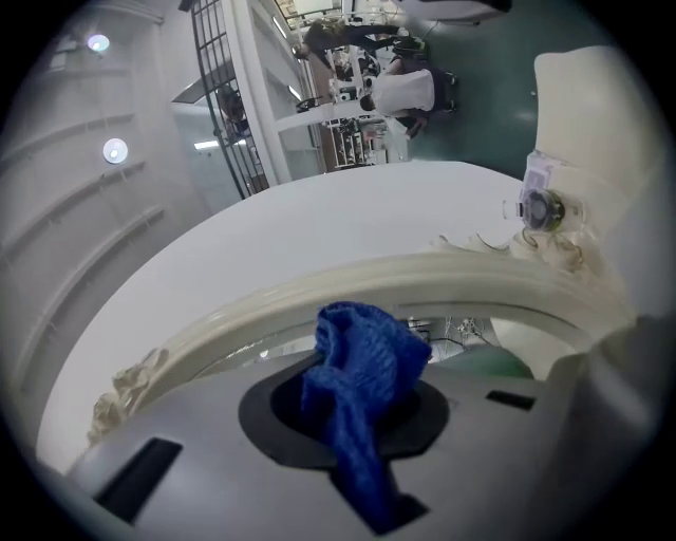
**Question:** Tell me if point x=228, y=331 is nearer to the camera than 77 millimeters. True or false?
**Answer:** False

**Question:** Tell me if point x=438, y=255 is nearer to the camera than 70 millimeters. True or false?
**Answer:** False

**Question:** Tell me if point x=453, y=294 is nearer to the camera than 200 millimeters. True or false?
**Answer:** True

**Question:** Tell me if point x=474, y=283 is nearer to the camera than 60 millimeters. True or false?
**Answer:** False

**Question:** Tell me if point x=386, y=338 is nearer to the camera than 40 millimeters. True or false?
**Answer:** False

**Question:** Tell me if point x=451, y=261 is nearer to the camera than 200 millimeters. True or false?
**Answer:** True

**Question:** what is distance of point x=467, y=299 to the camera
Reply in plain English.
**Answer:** 142 millimeters, roughly.

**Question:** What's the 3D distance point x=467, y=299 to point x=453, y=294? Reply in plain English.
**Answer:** Best guess: 20 millimeters.

